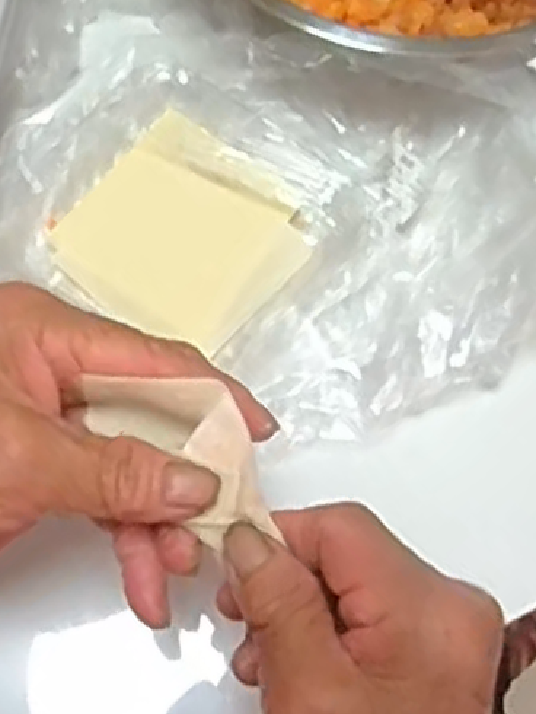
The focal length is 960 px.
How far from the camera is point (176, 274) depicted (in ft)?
1.361

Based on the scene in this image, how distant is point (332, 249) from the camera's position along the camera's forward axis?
414 mm

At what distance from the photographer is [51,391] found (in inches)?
10.13

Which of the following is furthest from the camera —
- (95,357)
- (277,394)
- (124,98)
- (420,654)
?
(124,98)

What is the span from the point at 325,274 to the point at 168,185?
83 mm

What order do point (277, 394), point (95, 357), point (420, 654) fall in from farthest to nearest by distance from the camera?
point (277, 394)
point (95, 357)
point (420, 654)

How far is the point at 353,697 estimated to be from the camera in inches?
9.21

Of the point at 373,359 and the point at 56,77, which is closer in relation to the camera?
the point at 373,359

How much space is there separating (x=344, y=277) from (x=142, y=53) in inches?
5.62

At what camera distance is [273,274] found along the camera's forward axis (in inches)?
16.34

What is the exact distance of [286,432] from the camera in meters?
0.394

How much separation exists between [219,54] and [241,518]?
24.2 cm

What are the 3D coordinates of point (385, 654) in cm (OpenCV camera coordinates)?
(2.8, 7.2, 23.8)

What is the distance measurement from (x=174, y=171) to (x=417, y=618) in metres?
0.255

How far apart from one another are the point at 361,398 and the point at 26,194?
0.565 feet

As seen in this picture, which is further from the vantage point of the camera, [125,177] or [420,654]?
[125,177]

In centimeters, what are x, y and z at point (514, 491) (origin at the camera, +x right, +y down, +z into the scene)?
(10.2, 5.5, 40.5)

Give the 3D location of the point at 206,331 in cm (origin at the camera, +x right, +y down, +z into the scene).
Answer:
(-2.7, -1.1, 40.8)

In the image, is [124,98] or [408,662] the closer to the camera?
[408,662]

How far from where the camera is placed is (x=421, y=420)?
0.412m

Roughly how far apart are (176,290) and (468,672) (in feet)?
0.731

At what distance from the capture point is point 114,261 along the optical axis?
41.5 cm

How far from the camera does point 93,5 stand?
461mm
